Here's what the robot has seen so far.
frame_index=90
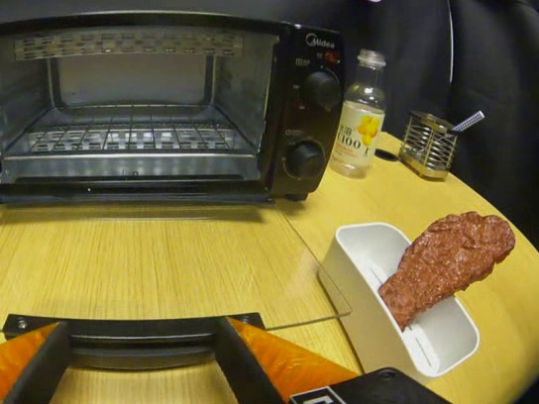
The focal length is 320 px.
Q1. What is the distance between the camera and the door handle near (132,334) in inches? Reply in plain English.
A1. Measured from the camera, the door handle near (132,334) is 5.3 inches away.

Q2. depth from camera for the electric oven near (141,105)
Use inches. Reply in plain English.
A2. The distance between the lens and the electric oven near (141,105) is 16.0 inches.

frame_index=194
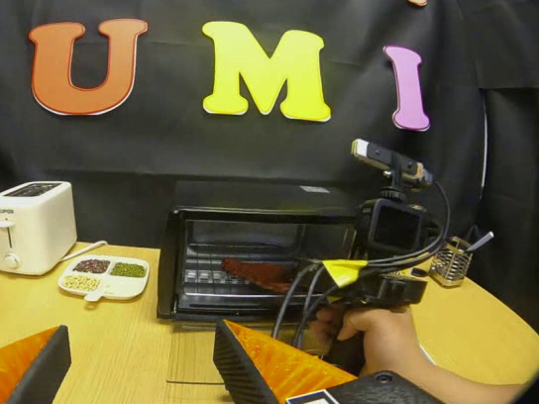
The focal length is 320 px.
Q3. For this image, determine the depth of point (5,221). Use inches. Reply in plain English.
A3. From the viewpoint of this photo, point (5,221) is 14.5 inches away.

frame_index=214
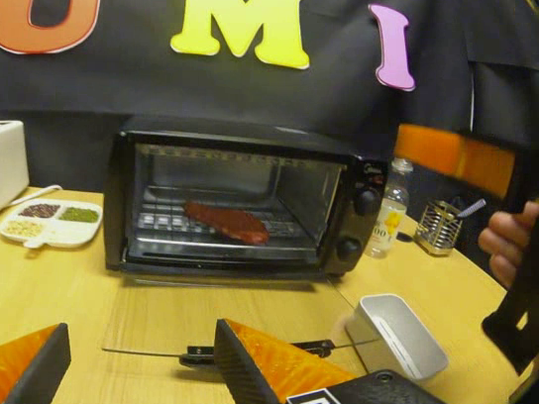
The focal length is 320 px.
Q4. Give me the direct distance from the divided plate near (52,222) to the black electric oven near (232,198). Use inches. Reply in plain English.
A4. From the divided plate near (52,222) to the black electric oven near (232,198) it is 12.1 inches.

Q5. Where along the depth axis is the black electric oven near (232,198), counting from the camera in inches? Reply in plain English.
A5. The z-distance from the camera to the black electric oven near (232,198) is 22.1 inches.

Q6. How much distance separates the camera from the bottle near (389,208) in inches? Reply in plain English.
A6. Relative to the camera, the bottle near (389,208) sits at a depth of 20.3 inches.

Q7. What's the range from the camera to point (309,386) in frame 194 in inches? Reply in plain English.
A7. From where the picture was taken, point (309,386) in frame 194 is about 3.7 inches away.

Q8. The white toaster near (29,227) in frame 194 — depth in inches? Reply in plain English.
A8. The white toaster near (29,227) in frame 194 sits 15.6 inches from the camera.

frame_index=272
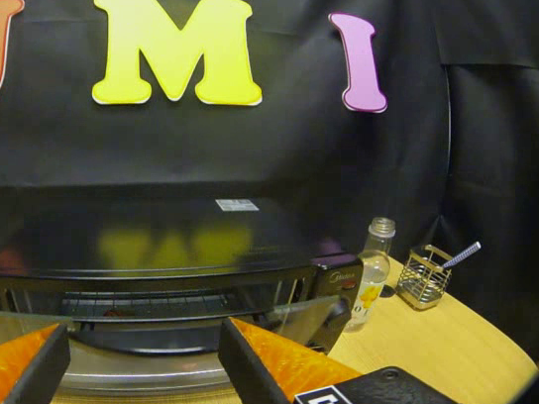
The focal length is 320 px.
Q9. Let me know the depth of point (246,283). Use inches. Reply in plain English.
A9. The depth of point (246,283) is 9.3 inches.

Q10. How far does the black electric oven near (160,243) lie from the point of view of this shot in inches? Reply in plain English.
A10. Measured from the camera, the black electric oven near (160,243) is 10.2 inches away.

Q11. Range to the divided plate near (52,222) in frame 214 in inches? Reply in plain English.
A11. The divided plate near (52,222) in frame 214 lies at roughly 15.2 inches from the camera.

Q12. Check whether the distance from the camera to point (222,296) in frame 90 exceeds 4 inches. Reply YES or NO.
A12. YES.

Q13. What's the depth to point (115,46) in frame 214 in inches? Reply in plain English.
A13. Measured from the camera, point (115,46) in frame 214 is 21.4 inches away.

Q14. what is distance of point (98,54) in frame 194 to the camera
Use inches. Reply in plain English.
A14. The photo places point (98,54) in frame 194 at a depth of 23.8 inches.

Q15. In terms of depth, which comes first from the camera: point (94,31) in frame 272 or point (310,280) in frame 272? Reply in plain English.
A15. Looking at point (94,31) in frame 272 and point (310,280) in frame 272, the camera sits closer to point (310,280) in frame 272.

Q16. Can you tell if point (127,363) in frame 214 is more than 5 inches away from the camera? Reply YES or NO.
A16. YES.

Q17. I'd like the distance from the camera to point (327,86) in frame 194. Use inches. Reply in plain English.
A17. The depth of point (327,86) in frame 194 is 32.3 inches.

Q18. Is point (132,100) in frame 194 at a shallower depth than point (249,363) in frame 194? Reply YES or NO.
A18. NO.

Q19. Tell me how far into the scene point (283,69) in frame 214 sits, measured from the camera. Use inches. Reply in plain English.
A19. Measured from the camera, point (283,69) in frame 214 is 27.9 inches away.

